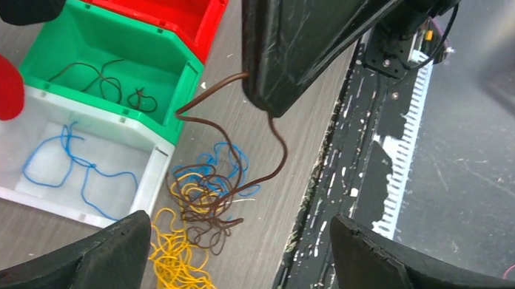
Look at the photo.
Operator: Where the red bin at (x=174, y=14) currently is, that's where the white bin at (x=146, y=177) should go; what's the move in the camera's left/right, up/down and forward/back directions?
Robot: Right: 1.0 cm, up: 24.6 cm, forward: 10.2 cm.
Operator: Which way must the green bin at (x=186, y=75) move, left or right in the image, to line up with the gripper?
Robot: Right.
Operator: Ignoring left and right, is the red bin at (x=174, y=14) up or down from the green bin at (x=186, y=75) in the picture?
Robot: Up.
